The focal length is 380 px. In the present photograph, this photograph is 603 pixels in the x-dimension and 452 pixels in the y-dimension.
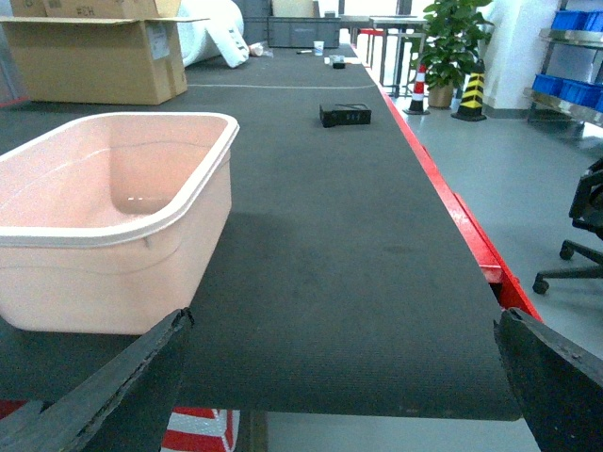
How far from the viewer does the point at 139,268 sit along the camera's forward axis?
0.32 metres

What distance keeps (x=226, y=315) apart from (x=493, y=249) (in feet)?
1.25

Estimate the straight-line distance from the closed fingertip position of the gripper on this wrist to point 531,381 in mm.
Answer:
46

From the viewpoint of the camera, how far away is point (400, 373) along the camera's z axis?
0.37 metres

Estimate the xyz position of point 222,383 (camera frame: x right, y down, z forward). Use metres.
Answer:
(-0.082, 0.143, 0.365)

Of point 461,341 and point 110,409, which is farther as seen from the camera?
point 461,341

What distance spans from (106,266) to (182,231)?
0.07 meters

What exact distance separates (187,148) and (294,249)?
8.65 inches

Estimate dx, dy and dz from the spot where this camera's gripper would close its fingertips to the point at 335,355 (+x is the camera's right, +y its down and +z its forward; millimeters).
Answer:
(18, 97, 277)

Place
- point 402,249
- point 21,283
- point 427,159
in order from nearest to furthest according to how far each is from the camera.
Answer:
1. point 21,283
2. point 402,249
3. point 427,159

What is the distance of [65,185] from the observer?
0.49 meters

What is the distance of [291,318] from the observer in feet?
1.35

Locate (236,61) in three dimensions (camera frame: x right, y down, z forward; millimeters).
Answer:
(-378, -909, 1978)

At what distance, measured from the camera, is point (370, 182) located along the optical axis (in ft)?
2.39

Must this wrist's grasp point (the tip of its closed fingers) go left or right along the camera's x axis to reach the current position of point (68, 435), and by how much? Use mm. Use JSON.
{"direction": "left", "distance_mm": 49}

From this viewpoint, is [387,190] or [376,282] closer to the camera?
[376,282]

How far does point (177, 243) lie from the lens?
1.115 feet

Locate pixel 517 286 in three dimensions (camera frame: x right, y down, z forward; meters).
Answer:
(0.262, 0.065, 0.474)

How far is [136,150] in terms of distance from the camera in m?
0.56

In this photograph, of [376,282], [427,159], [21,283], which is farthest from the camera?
[427,159]

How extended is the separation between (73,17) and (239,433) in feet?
4.36

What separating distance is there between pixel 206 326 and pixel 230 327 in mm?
25

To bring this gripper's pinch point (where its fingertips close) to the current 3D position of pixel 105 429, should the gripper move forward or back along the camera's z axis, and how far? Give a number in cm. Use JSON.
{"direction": "back", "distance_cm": 3.2}

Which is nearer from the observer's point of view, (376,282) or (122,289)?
(122,289)

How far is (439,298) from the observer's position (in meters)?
0.44

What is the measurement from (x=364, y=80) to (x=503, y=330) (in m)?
1.75

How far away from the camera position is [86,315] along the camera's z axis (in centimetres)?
35.6
